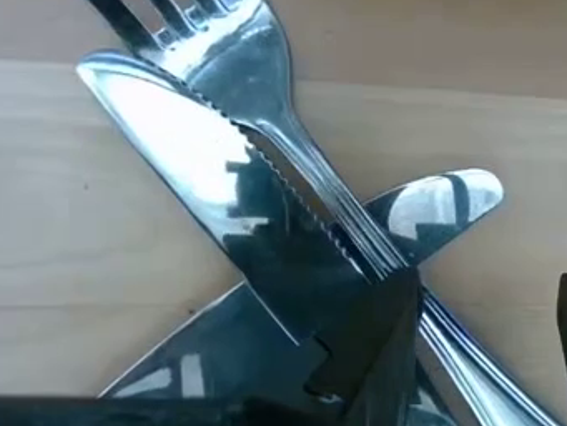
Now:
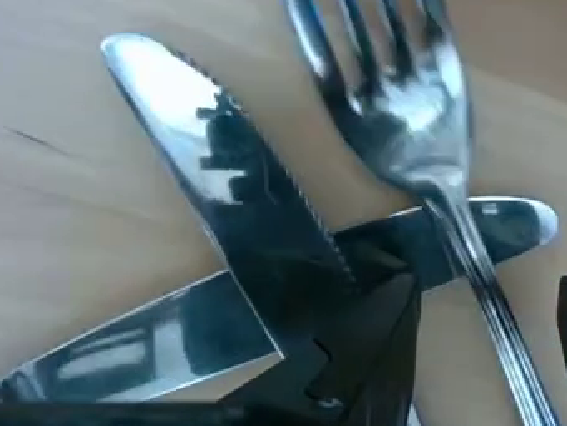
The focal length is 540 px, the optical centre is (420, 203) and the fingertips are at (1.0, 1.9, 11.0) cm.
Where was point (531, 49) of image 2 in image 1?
[390, 50]
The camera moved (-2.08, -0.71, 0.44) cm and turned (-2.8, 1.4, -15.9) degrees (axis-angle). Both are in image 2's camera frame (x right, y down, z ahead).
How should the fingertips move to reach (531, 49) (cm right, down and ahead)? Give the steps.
Match in image 1: (390, 50)
Lens distortion: small
Without the rotation = (390, 50) rotated by (2.8, -1.4, 15.9) degrees = (424, 17)
Parallax in x = 424 - 531 = -107 px
Pixels from centre = 424 - 420 = 4 px
Depth = (focal length × move right - pixels from centre × move ahead) / parallax = (540 × (-2.08) - 4 × 0.44) / (-107) = (-1123.2 - 1.76) / (-107) = -1124.96 / (-107) = 10.5 cm
Right of the camera = (x - centre x) × depth / focal length = (531 - 420) × 10.5 / 540 = 2.2 cm
Down from the camera = (y - centre y) × depth / focal length = (49 - 203) × 10.5 / 540 = -3.0 cm
Offset = (right, down, depth) - fingertips = (2.2, -3.0, 10.5) - (1.0, 1.9, 11.0) = (1.2, -4.9, -0.5) cm
Would closing now pinch that exact spot? no
